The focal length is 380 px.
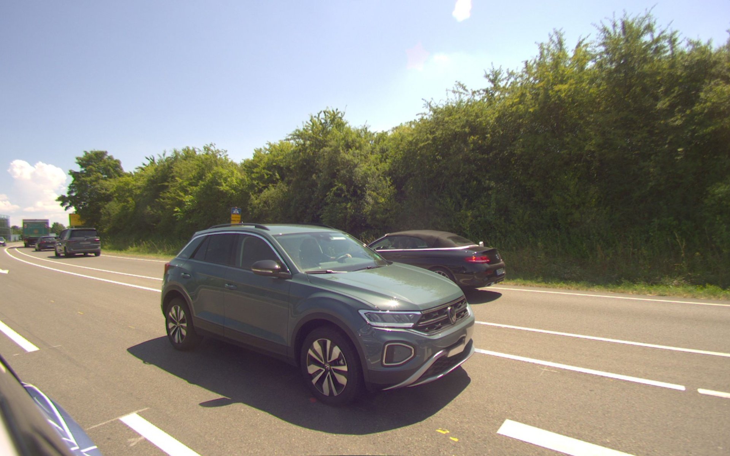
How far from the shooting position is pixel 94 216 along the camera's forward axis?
4837 cm

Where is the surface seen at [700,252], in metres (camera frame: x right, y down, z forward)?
(8.98, 0.66, 9.98)

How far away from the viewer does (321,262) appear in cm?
514

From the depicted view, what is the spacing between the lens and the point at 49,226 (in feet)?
160

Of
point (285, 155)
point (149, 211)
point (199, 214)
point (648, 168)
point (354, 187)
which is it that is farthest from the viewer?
point (149, 211)

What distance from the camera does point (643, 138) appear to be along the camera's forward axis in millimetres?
11320

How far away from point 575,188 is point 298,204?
503 inches

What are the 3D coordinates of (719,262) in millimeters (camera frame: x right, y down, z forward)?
(9133, 893, 9634)

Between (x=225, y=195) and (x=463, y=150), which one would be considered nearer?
(x=463, y=150)

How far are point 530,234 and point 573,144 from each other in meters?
3.06

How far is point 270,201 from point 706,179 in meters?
18.5

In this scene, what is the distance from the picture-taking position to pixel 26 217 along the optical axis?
155ft

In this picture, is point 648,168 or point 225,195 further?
point 225,195

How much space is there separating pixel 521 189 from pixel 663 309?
27.0 feet

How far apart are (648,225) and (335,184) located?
1158 cm

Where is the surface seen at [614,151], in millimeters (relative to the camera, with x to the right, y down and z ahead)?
(7947, -2262, 11796)

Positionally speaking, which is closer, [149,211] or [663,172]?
[663,172]

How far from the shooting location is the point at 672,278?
31.0ft

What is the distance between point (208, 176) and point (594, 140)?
22281 millimetres

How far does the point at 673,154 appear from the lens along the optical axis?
11194 millimetres

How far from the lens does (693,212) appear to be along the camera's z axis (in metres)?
10.8

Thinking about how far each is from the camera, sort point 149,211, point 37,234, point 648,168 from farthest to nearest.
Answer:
point 37,234 > point 149,211 > point 648,168

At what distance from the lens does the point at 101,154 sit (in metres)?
50.6
